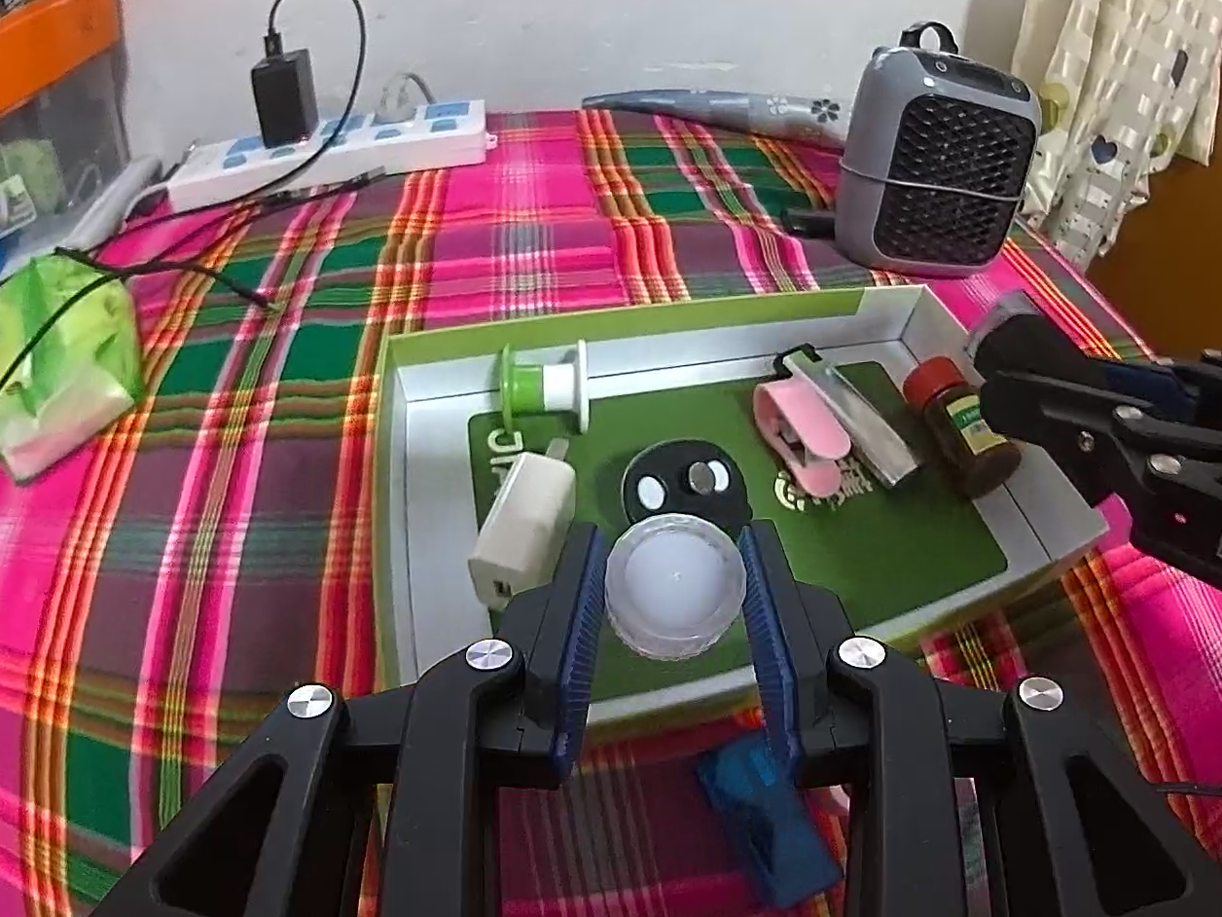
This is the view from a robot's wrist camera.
Camera's view: is leftward or rightward the way to push the black plug so it ends up touching the pink clip?
A) leftward B) rightward
Answer: B)
Stitching this image onto the left end of a panorama, would the black plug sit nearer the stitch line than the far edge?
A) no B) yes
Answer: A)
If the robot must leave behind whichever item appears nearer the top of the photo, which of the pink clip or the black plug does it take?
A) the pink clip B) the black plug
Answer: A)
If this were one lens of a stereo pair, which would show the smaller disparity between left and right images: the black plug or the pink clip?
A) the black plug B) the pink clip
Answer: A)
